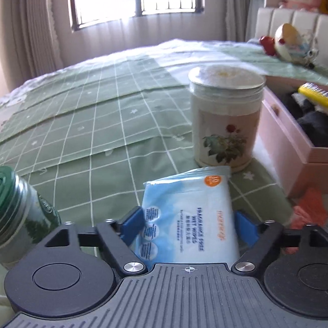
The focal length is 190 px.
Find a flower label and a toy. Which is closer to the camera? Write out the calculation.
Flower label: pixel (226, 118), depth ≈ 15.8 cm
Toy: pixel (289, 45), depth ≈ 60.6 cm
Compare the depths: 15.8 < 60.6
Closer: flower label
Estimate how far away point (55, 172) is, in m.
0.200
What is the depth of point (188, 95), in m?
0.354
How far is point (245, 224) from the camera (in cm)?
11.2
